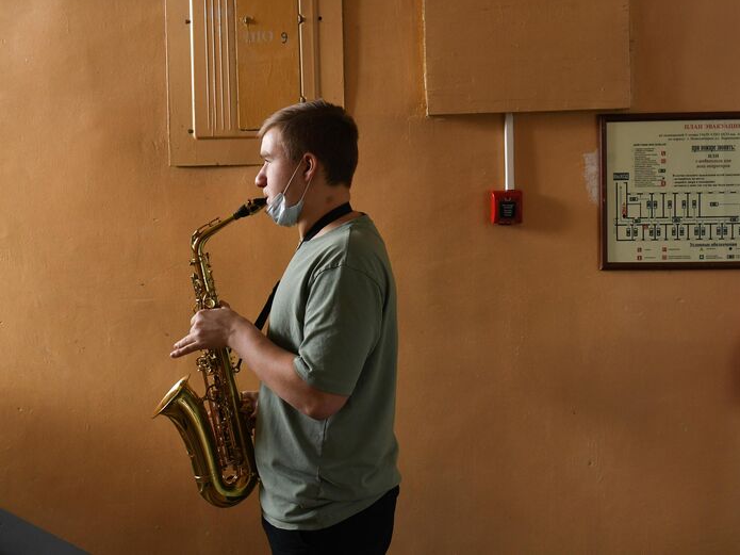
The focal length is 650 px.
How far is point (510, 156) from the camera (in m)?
2.023
